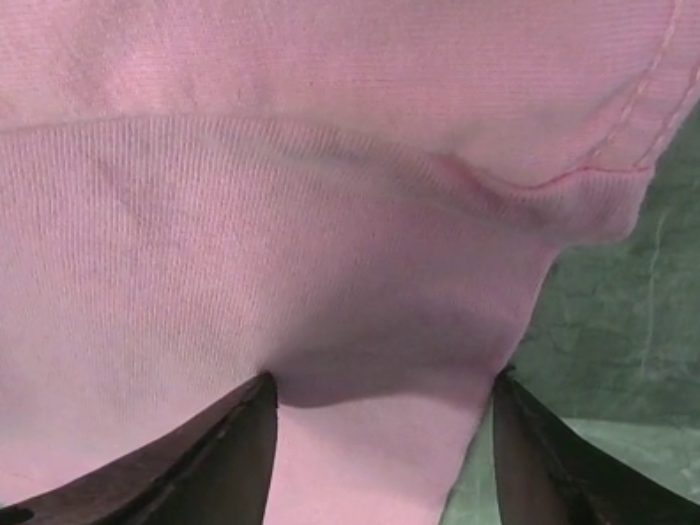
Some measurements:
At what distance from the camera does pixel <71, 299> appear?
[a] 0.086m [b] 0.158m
[b] 0.158m
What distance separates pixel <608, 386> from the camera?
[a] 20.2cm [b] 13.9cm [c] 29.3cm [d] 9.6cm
[b] 13.9cm
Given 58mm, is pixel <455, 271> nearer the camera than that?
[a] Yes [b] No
[b] No
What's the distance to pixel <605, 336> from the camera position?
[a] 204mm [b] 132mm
[b] 132mm
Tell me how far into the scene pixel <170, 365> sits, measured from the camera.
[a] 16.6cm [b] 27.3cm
[a] 16.6cm
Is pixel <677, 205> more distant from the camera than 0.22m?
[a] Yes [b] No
[b] No
